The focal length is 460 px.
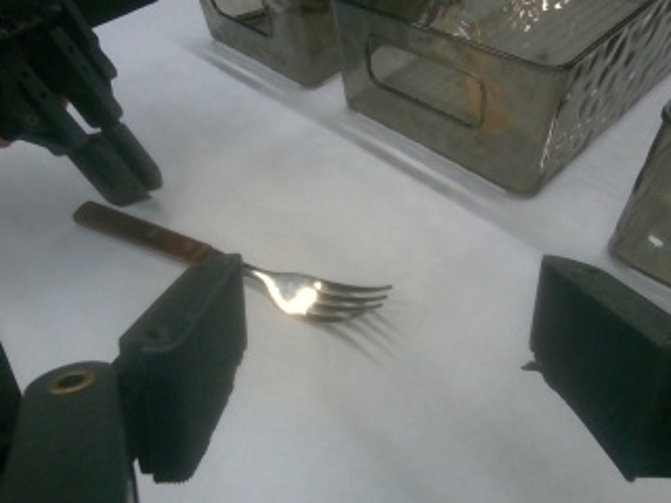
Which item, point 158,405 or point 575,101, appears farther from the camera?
point 575,101

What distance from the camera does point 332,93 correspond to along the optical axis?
0.337 meters

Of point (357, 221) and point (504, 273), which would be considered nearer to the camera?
point (504, 273)

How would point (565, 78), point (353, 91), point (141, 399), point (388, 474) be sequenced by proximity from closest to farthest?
point (141, 399)
point (388, 474)
point (565, 78)
point (353, 91)

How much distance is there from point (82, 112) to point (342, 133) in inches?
6.04

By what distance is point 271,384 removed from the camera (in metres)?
0.200

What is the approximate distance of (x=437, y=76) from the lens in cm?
25.9

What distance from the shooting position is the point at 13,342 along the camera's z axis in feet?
0.776

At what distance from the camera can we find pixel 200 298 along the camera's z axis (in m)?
0.079

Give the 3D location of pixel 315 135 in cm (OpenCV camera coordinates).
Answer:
(-1.3, -7.8, 30.8)

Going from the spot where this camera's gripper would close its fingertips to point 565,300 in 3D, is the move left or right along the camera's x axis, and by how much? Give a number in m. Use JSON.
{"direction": "right", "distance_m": 0.033}

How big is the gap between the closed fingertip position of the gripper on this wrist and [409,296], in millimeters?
110

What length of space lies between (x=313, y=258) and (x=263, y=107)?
6.02 inches

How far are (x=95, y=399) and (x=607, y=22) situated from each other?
0.421m

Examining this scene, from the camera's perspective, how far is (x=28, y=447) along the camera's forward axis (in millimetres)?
53

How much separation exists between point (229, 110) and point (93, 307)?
0.573ft

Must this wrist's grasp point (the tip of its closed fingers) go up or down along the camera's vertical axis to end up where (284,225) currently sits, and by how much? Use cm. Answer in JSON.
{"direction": "up", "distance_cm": 2.4}

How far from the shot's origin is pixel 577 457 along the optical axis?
0.165 metres

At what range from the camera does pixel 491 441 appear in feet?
0.567

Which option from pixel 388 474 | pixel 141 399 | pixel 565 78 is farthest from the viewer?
pixel 565 78

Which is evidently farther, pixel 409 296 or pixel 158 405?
pixel 409 296

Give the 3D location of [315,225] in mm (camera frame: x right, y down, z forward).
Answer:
(-11, -15, 256)

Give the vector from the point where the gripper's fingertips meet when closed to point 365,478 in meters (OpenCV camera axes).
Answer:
(0.000, 0.078, 0.059)

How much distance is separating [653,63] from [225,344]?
300 mm

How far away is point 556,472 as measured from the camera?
0.534 feet

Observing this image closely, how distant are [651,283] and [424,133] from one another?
143mm

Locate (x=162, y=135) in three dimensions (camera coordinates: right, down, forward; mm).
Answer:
(-126, -85, 334)
